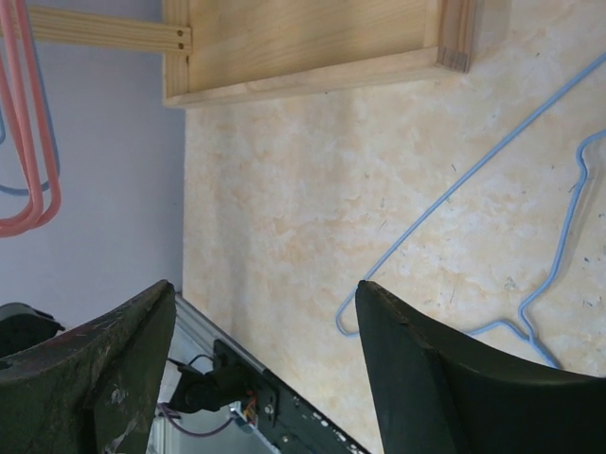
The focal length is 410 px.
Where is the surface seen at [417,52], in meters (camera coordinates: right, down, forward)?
(0.097, -0.149, 0.356)

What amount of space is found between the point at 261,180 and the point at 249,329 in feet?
0.852

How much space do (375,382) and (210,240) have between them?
0.676 metres

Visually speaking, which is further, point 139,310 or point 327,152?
point 327,152

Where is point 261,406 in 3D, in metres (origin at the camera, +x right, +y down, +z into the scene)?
(-0.069, 0.299, 0.675)

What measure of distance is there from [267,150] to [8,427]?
579 millimetres

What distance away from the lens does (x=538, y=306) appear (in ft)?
1.159

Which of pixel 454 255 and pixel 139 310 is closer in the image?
pixel 139 310

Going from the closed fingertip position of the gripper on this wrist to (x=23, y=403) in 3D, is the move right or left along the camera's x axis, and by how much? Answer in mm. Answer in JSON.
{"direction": "left", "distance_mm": 27}

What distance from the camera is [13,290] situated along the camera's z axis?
0.720 meters

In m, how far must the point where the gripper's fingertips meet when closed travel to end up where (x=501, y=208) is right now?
0.291

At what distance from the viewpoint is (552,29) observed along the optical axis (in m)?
0.327

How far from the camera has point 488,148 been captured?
0.372 meters

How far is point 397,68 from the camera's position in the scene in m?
0.377

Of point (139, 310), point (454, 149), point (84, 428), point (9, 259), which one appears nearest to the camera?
point (84, 428)

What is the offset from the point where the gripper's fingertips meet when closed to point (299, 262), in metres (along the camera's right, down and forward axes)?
(0.007, 0.029, 0.433)

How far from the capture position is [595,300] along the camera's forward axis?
32.3 cm

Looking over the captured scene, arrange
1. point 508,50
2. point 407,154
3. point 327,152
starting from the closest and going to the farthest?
point 508,50 < point 407,154 < point 327,152

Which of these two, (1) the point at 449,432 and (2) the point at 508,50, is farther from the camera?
(2) the point at 508,50

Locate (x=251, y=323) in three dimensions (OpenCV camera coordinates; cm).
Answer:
(-8.8, 16.5, 69.1)

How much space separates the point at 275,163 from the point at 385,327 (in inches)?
19.98

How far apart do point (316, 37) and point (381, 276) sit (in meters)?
0.302

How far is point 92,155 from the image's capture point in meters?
0.754

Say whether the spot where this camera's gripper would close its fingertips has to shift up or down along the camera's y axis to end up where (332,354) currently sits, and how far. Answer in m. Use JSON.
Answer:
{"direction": "down", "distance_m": 0.148}

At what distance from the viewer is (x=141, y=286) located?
880mm

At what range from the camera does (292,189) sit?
0.579 meters

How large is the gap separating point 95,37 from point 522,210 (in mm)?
660
